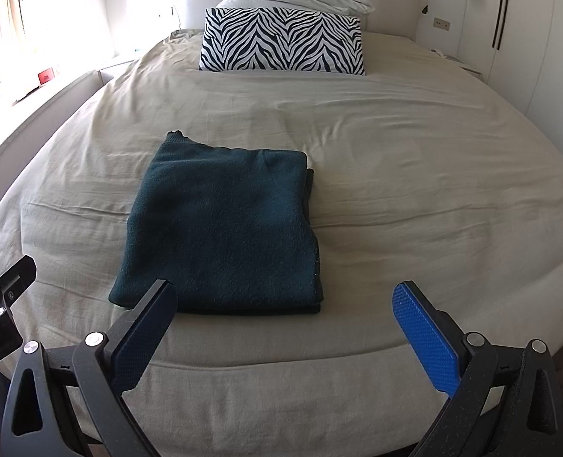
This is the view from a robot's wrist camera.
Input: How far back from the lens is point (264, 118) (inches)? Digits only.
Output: 21
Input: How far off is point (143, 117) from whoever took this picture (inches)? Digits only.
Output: 22
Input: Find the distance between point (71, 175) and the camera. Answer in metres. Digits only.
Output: 0.41
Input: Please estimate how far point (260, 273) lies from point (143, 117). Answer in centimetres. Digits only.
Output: 53
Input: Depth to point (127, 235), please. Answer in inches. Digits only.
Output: 12
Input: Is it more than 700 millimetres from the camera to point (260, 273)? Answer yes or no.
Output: No
